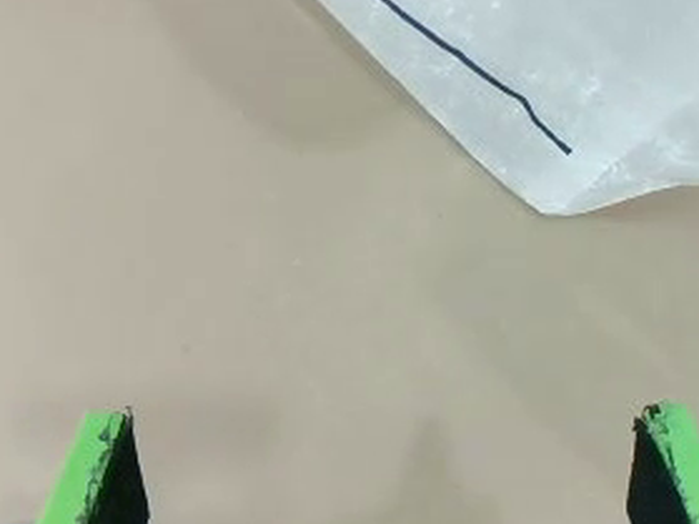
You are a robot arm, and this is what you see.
The estimated depth of the point at x=106, y=154 from the camera is 280 millimeters.
The distance from the camera to the point at x=362, y=287 is 281 millimeters.
Looking at the point at x=224, y=284 and the point at x=595, y=73, what sits nearer the lens is the point at x=595, y=73.
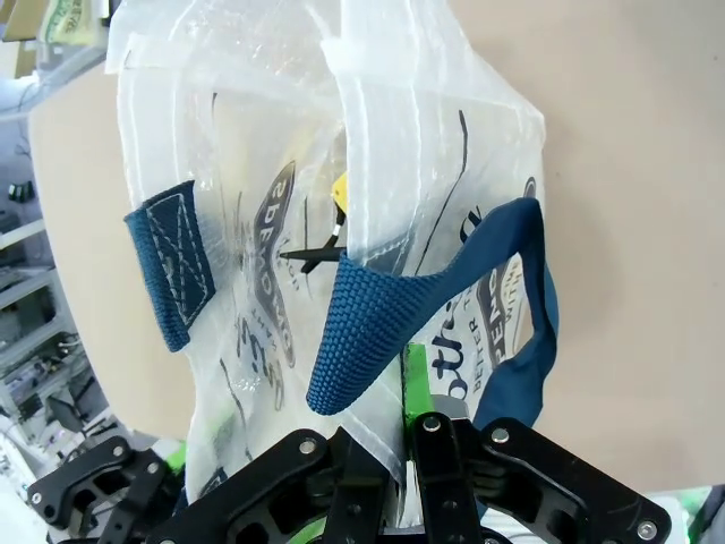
The estimated depth of the point at x=664, y=423 from the camera is 352 millimeters.
The distance from the camera to the point at x=593, y=385 is 363 millimeters.
Looking at the point at x=656, y=83 and the point at x=370, y=367, what sits nearer the lens is the point at x=370, y=367.
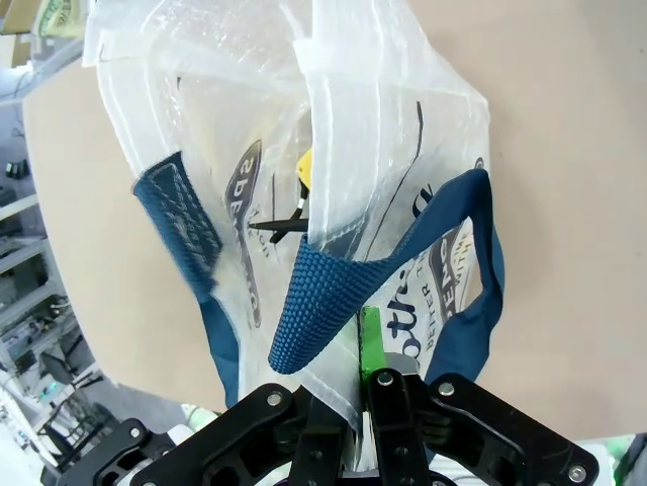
The estimated depth of the point at x=626, y=284 from the camera is 301 millimeters.
The distance from the camera to the point at x=304, y=468 is 76 millimeters.
Looking at the point at x=83, y=194 and the point at x=557, y=222, what sits nearer the lens is the point at x=557, y=222.
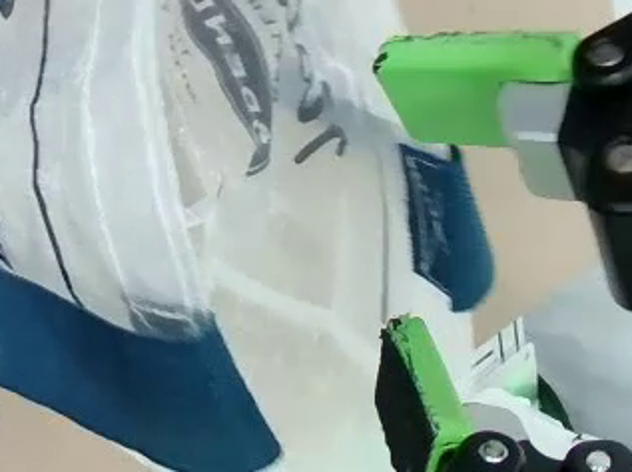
The estimated depth of the point at x=483, y=325 from the camera is 622 millimeters.
The distance from the camera to the point at x=597, y=449 is 105 millimeters.
Looking at the point at x=483, y=359 and the point at x=439, y=72, what sits nearer the lens is the point at x=439, y=72.
